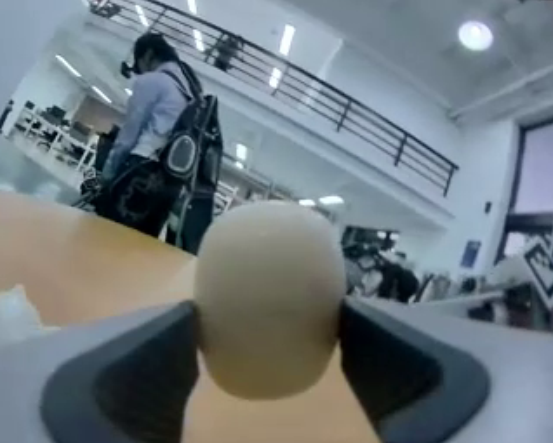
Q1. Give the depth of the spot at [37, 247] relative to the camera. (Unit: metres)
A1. 0.319 metres

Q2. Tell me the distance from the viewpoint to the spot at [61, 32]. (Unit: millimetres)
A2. 2687 millimetres

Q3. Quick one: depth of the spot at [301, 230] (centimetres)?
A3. 9.1 centimetres

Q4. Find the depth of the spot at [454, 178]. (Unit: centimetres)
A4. 430.8 centimetres

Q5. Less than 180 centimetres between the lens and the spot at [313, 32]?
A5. No

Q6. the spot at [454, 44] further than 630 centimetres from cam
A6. No

